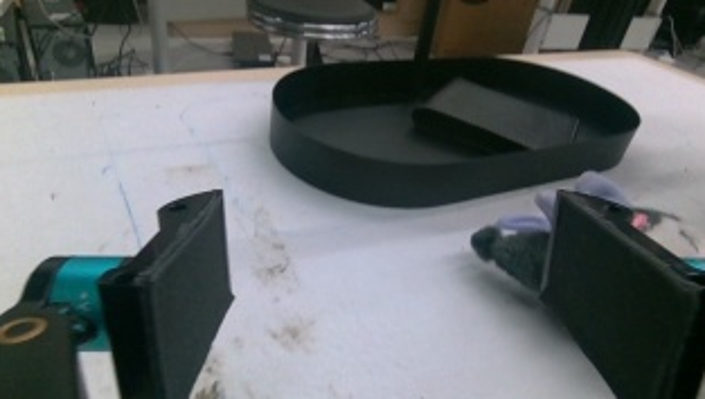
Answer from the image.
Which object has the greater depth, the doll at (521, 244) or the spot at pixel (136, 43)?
The spot at pixel (136, 43).
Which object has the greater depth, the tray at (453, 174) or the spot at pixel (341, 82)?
The spot at pixel (341, 82).
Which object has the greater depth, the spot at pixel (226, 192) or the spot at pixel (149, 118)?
The spot at pixel (149, 118).
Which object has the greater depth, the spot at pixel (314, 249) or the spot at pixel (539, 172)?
The spot at pixel (539, 172).
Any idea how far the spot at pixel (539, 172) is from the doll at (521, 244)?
About 111 mm.
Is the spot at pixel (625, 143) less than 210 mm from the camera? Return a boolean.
False
